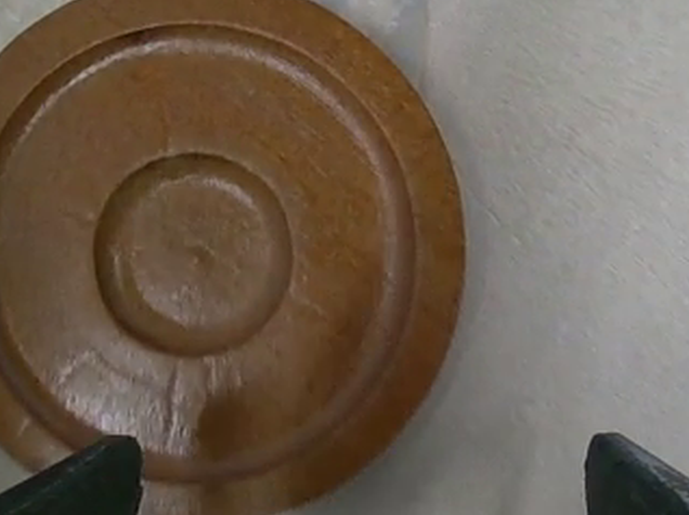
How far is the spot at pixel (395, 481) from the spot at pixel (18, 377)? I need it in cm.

8.0

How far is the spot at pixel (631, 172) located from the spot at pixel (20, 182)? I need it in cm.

12.4

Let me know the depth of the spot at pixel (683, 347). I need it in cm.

16.7

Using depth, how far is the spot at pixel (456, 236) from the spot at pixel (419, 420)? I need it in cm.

3.9

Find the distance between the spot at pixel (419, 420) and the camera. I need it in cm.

17.2

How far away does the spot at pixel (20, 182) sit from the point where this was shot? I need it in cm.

17.6

